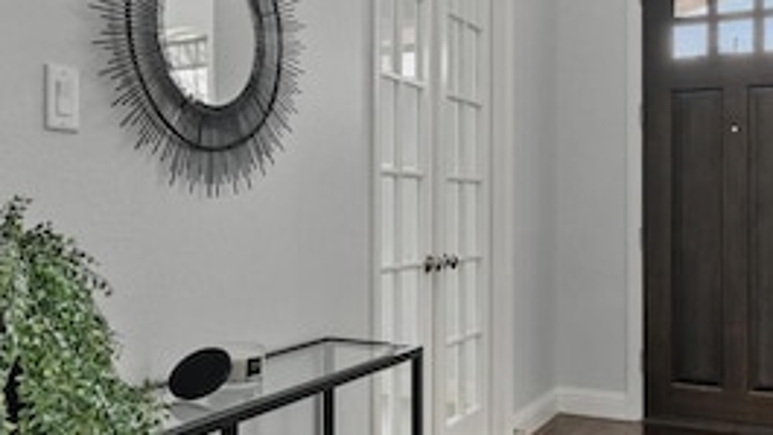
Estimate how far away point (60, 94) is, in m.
1.564
